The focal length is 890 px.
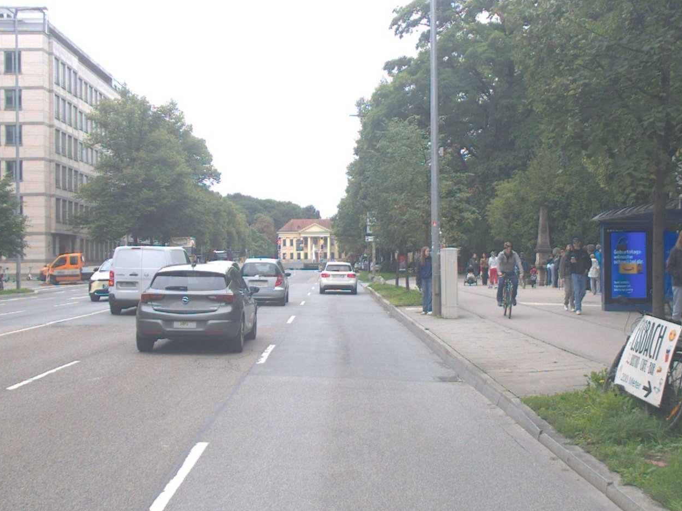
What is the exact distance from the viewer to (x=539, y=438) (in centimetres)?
794

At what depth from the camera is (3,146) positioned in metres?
79.0

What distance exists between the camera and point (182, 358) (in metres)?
13.6

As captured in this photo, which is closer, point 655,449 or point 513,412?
point 655,449

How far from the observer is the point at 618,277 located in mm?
23402

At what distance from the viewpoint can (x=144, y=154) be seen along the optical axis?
79.1 meters

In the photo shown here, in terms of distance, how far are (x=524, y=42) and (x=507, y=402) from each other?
3779 millimetres

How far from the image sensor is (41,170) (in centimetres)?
7913

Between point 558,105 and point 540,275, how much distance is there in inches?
1618

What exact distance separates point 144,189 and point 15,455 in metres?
72.3

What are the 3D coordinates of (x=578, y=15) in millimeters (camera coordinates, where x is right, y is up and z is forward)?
(2019, 1944, 7512)

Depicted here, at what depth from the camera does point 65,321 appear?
21.2 meters

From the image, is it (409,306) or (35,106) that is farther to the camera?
(35,106)

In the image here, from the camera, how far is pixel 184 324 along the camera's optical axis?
1393 cm

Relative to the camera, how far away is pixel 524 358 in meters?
12.7

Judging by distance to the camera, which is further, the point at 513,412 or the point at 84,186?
the point at 84,186

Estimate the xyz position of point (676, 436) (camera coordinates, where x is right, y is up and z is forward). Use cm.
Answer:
(276, -142, 723)

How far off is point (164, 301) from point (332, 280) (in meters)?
26.8

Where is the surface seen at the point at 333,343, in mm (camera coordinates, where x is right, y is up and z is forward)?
(-133, -1553, 16341)

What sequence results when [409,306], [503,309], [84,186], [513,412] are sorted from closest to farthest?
[513,412], [503,309], [409,306], [84,186]

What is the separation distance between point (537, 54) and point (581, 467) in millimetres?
3709

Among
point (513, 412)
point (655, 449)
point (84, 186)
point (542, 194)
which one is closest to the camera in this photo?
point (655, 449)

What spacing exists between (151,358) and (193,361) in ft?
2.24
